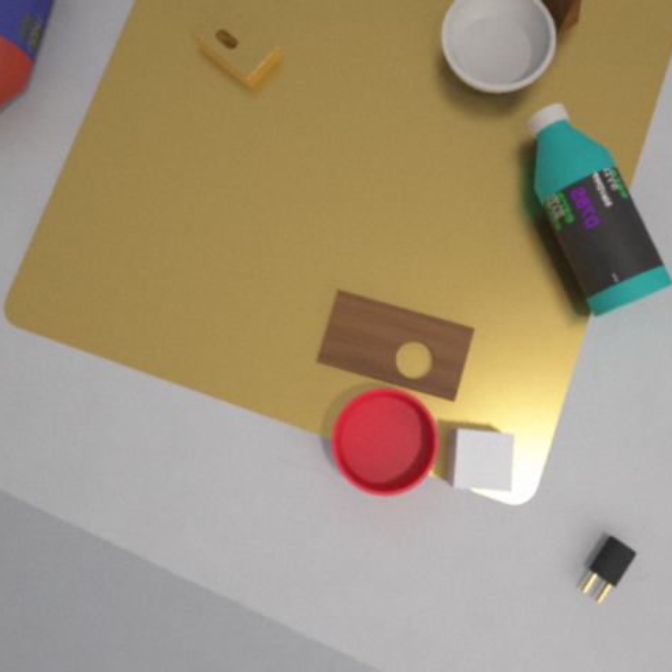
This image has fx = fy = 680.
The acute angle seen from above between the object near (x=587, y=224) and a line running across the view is 68 degrees.
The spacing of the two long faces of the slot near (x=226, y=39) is 0.010 m.
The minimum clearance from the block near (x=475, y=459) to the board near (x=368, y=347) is 0.021 m.
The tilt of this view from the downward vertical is 8 degrees.
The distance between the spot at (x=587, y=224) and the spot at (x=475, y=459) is 0.189 m.
